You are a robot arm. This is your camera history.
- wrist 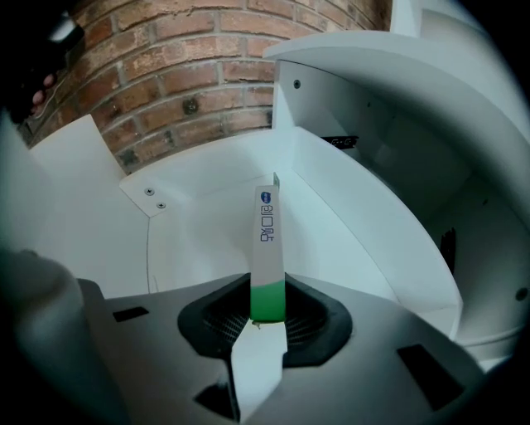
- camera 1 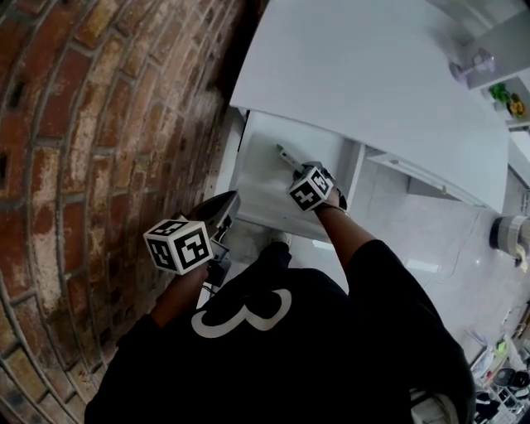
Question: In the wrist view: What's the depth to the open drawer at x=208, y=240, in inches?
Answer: It's about 6.2 inches away.

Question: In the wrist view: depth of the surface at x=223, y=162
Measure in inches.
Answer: Maybe 6.9 inches.

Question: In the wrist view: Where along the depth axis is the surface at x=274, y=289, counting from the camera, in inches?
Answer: 3.3 inches, roughly.

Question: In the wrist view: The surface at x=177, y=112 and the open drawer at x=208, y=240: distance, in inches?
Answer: Just about 10.9 inches.

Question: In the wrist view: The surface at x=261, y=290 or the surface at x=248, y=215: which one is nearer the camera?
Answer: I'd say the surface at x=261, y=290.

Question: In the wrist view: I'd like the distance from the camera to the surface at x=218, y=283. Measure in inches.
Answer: Its depth is about 5.2 inches.

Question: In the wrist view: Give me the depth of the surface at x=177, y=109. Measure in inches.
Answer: 7.4 inches from the camera.

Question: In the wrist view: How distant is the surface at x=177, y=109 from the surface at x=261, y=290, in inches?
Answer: The distance is about 13.6 inches.

